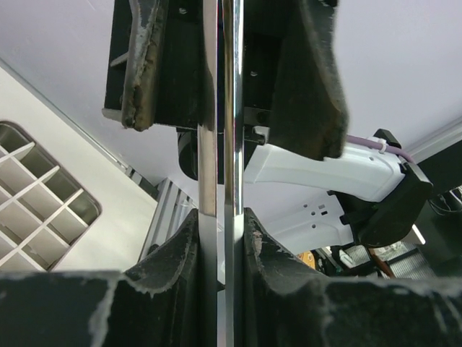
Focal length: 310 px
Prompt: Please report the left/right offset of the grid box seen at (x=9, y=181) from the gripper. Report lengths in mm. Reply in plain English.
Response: From here, 269 millimetres to the left.

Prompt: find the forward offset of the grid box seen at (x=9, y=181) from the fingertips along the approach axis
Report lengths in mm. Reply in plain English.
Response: That'd be 161 millimetres.

